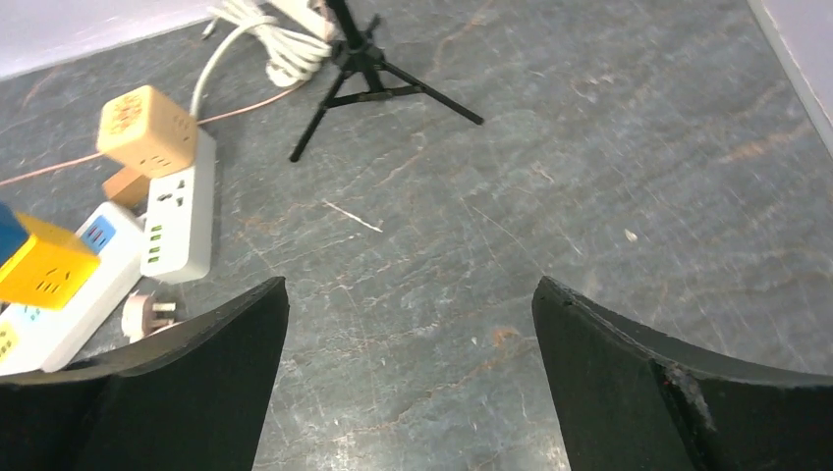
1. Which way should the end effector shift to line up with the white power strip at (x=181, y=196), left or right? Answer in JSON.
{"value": "left"}
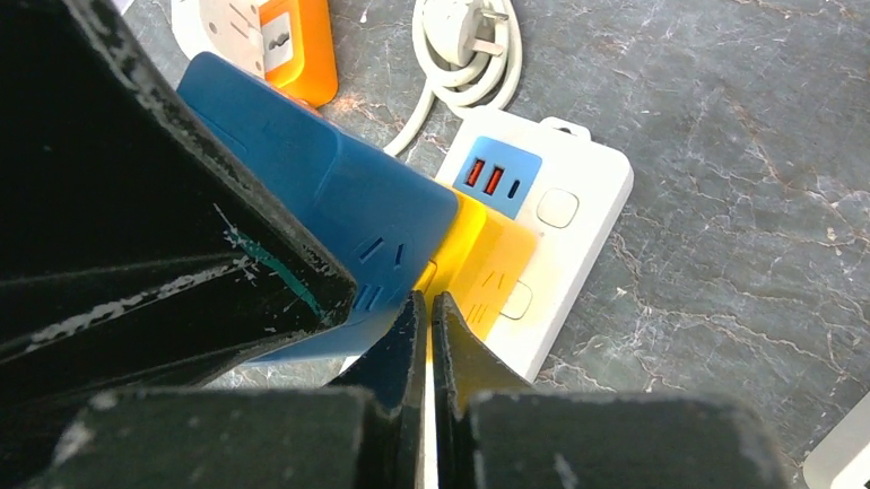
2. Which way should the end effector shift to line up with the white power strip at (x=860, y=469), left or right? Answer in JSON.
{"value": "right"}
